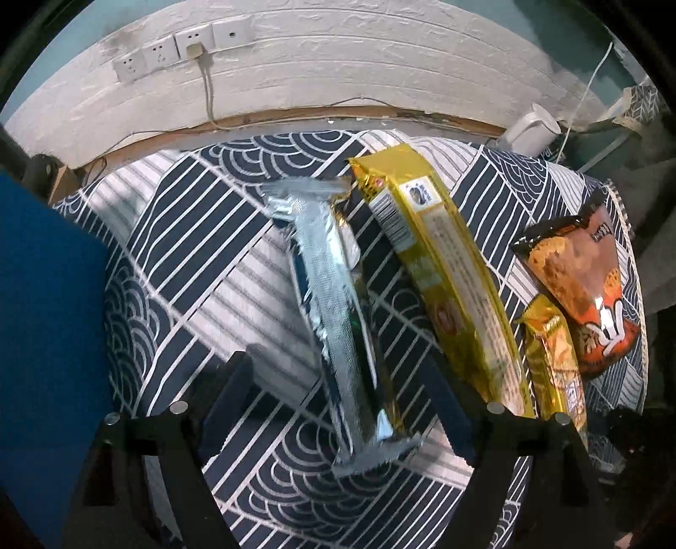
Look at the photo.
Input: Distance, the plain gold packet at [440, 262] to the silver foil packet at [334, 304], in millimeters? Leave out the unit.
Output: 56
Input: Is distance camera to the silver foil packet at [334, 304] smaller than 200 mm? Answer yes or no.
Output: Yes
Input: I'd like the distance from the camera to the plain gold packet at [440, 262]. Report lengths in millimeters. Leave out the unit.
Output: 120
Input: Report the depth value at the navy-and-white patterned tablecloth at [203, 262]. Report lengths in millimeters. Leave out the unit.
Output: 123
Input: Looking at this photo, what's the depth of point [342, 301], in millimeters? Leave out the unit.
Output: 111
